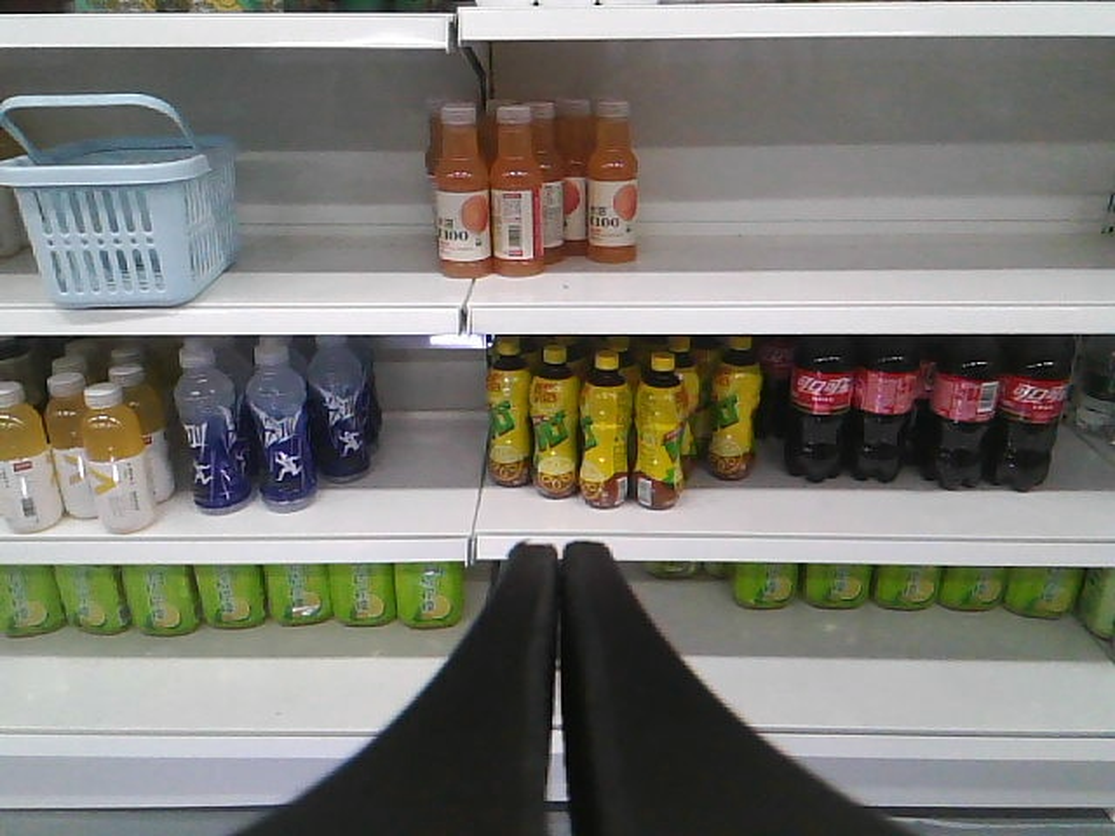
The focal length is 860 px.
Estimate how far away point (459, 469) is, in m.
1.22
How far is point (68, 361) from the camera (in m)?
1.10
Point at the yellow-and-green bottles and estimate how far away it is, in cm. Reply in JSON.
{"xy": [608, 429], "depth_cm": 107.0}
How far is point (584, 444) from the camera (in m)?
1.09
